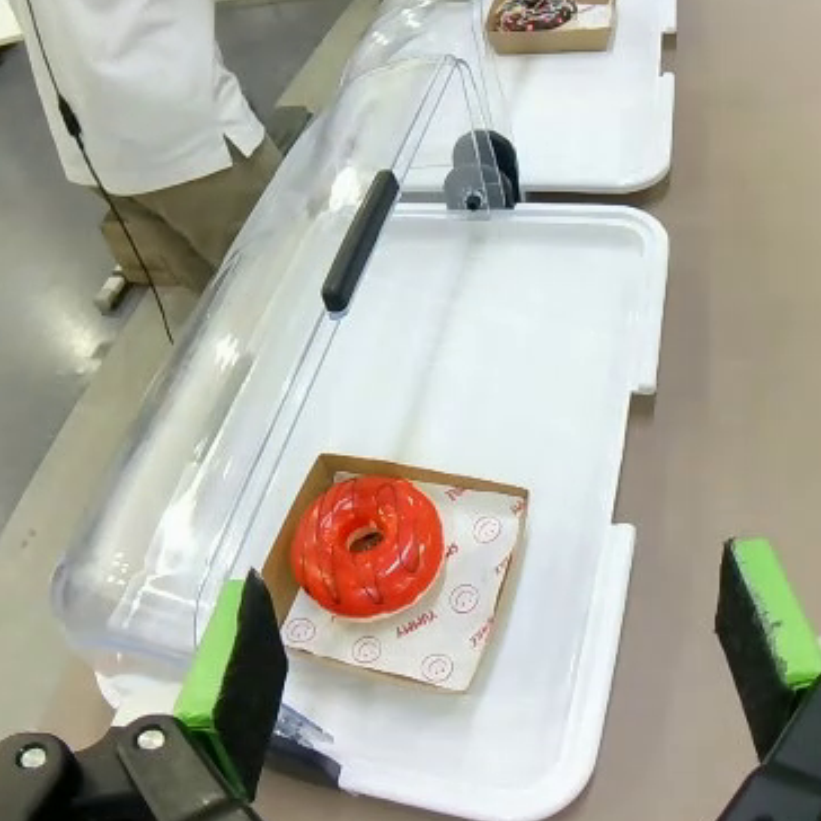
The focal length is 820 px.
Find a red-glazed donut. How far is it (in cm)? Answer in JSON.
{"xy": [368, 549], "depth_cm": 47.2}
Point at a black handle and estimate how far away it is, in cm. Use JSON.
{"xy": [364, 233], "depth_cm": 40.2}
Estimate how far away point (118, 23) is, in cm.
90.2
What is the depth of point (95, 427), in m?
1.891
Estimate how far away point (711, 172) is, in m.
0.680
